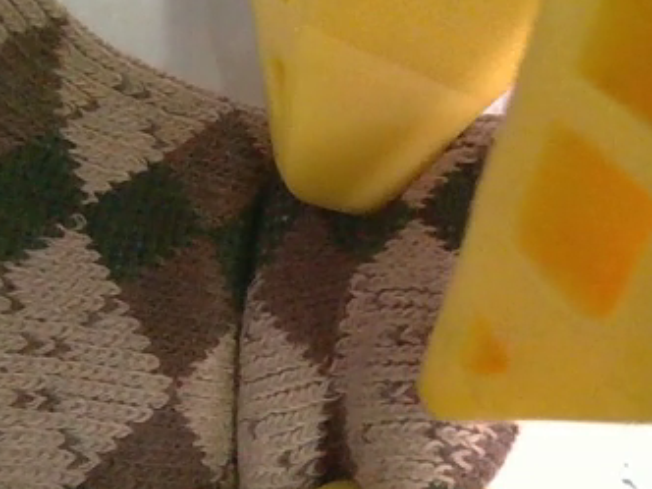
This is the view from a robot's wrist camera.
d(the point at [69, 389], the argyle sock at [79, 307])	0.9 cm
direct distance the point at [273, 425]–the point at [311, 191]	2.8 cm
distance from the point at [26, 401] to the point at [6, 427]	0.3 cm
